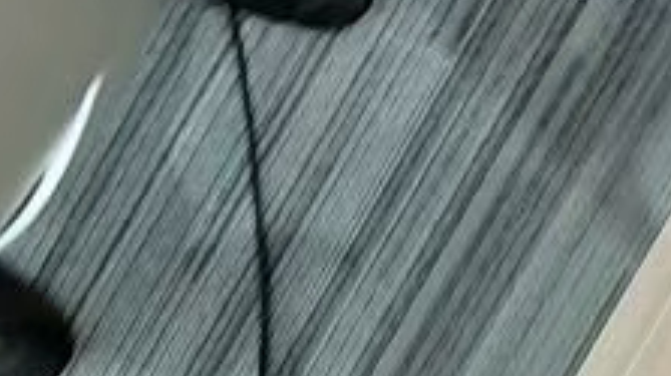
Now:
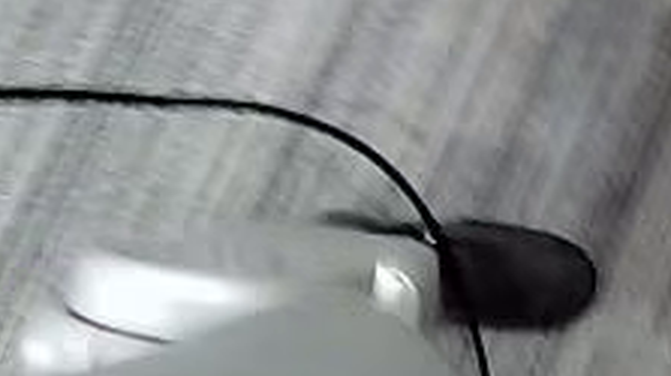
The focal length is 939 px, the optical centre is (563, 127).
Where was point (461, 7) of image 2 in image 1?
out of view
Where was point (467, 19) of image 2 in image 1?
out of view
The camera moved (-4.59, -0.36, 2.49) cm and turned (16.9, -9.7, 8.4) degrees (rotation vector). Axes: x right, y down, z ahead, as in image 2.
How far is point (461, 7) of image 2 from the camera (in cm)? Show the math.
In image 1: out of view, so can't triangulate
Estimated depth ≈ 61.4 cm
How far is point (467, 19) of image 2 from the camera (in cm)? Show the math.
In image 1: out of view, so can't triangulate
Estimated depth ≈ 61.4 cm
